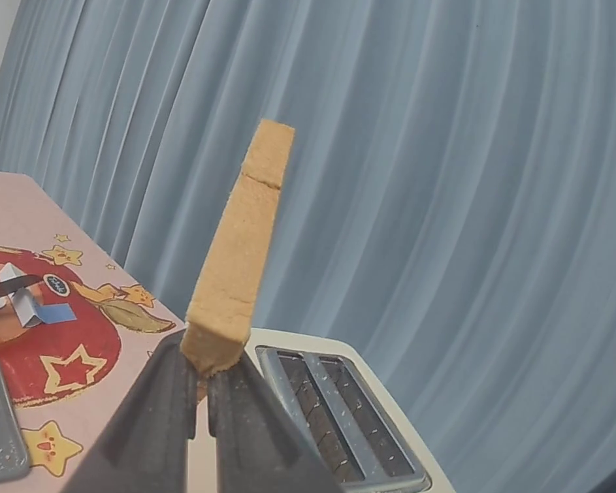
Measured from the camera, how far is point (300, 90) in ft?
3.08

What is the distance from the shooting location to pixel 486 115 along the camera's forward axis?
2.459 ft

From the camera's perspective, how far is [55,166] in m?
1.60

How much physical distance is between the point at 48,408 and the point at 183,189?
39.83 inches

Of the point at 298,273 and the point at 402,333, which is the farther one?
the point at 298,273

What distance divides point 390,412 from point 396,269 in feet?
2.10

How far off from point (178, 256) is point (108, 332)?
77.2 centimetres

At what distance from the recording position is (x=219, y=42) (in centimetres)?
104.5

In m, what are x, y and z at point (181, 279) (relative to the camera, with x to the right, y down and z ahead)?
(-0.449, 0.134, 1.196)

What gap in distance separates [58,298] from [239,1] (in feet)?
3.74

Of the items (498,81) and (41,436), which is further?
(498,81)

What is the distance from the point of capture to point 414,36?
31.88 inches

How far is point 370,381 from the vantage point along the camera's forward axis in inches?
12.55

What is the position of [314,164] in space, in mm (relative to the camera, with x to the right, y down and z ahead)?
(23, -221, 933)

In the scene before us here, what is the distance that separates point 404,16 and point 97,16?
171.1 centimetres

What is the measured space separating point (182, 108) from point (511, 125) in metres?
1.03

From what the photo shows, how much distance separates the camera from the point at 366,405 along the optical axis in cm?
28.0

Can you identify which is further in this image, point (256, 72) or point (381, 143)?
point (256, 72)

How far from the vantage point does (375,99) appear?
0.87m

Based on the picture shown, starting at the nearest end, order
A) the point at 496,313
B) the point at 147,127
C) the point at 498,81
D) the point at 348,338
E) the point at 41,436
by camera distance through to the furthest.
1. the point at 41,436
2. the point at 498,81
3. the point at 496,313
4. the point at 348,338
5. the point at 147,127

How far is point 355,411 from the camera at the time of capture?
0.875 ft

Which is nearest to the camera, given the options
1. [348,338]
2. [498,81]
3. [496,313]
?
[498,81]

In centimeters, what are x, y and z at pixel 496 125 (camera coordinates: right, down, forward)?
(44.5, -24.8, 73.4)
